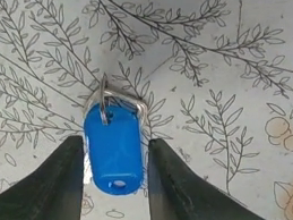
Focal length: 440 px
Question: What is the depth separation between the surface at <128, 14> and the tag at <114, 153>, the farther of the two?
Answer: Approx. 25 mm

Question: Range to the surface at <182, 154>?
Answer: Approx. 186 mm

Question: What's the z-distance of the surface at <249, 158> from the camera?
Answer: Approx. 184 mm

Question: How far apart are the tag at <114, 153> and the surface at <249, 158> in real space, point to point?
Answer: Approx. 55 mm

Question: What is the distance between the camera and the surface at <158, 154>?
Answer: Approx. 123 mm

Question: If I'm looking through this camera, how far away is the surface at <152, 66>?
Answer: Approx. 165 mm

Question: What's the depth to the surface at <62, 70>?
Answer: Approx. 168 mm

Question: What's the range from the camera to the surface at <28, 12>?
Answer: Approx. 156 mm

